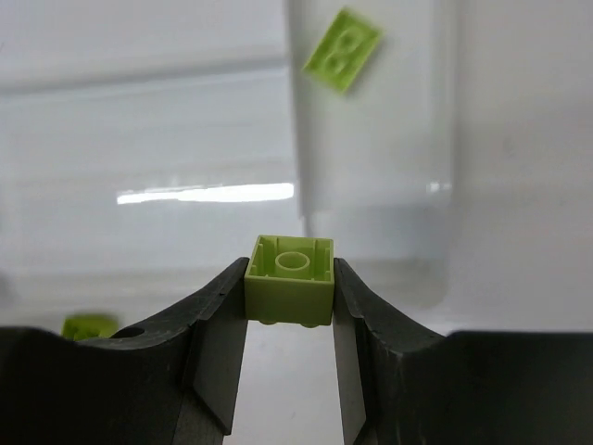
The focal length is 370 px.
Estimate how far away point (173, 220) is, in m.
0.276
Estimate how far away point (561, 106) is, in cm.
24.6
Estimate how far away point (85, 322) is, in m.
0.277
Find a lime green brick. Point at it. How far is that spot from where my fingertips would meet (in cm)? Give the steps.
Where the fingertips would meet: pixel (290, 266), depth ≈ 14.9 cm
Lime green brick: pixel (289, 275), depth ≈ 13.0 cm
Forward = object depth - fingertip depth = 13.0 - 14.9 = -1.9 cm
Right of the fingertips ≈ 0.0 cm
Down from the fingertips ≈ 0.1 cm
Straight-line distance = sqrt(forward^2 + right^2 + down^2) = sqrt((-1.9)^2 + 0.0^2 + 0.1^2) = 1.9 cm
